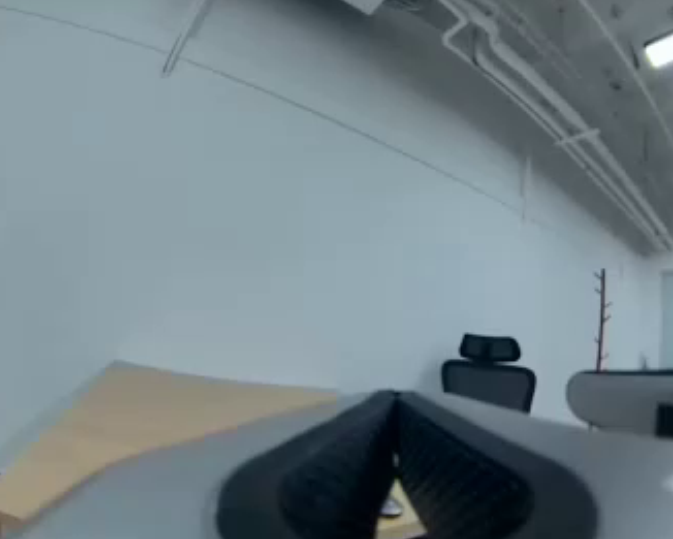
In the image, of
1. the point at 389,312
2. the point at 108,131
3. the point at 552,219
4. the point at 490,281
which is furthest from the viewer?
the point at 552,219

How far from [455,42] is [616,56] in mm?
1635

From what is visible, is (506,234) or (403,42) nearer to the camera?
(403,42)

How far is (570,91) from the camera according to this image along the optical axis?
6.722 ft

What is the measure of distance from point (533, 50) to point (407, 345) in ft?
8.062

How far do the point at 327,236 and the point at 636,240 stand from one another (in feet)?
17.818

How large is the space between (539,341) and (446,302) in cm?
118.5

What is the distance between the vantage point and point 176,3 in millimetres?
1234

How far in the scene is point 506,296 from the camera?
2119 mm

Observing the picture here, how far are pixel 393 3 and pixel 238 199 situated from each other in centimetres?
141.9

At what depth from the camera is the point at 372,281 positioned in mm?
1654

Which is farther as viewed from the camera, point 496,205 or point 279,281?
point 496,205

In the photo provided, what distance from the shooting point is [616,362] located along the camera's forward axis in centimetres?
311.5

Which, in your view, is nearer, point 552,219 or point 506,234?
point 506,234

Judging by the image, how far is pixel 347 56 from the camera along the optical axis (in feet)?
5.416

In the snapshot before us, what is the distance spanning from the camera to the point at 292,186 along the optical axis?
1.495m

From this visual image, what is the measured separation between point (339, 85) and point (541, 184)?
2082 mm

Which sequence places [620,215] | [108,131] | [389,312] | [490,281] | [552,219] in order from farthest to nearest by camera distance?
[620,215] → [552,219] → [490,281] → [389,312] → [108,131]

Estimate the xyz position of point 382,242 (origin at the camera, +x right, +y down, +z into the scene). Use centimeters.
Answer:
(25.5, -14.7, 169.2)

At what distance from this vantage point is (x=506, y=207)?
7.162ft

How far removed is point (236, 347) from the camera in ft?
4.465

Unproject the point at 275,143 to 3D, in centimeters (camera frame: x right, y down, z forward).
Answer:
(-31.1, -61.6, 146.6)

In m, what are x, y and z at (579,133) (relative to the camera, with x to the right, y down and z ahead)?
(1.903, -1.067, 1.880)
